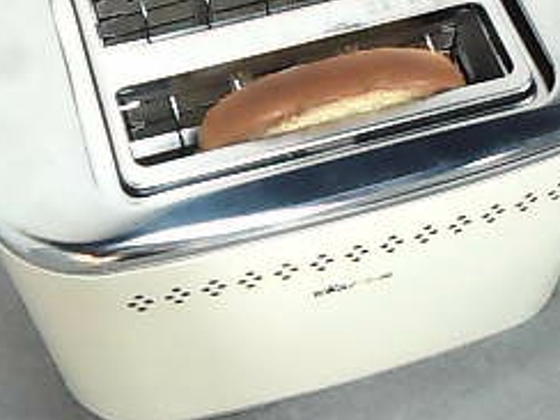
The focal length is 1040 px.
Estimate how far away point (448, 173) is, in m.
0.352
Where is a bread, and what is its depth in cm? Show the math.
Position in the image: (361, 83)
Edges: (203, 121), (450, 59)
Size in pixels = sqrt((450 - 203)**2 + (121 - 59)**2) = 255 px
True size ~ 9.1 cm
Depth = focal length * true size / size in pixels = 1040 * 9.1 / 255 = 37.1 cm
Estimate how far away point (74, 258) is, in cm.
34.5
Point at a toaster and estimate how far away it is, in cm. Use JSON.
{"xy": [196, 281], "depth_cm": 36.2}
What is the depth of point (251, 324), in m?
0.402
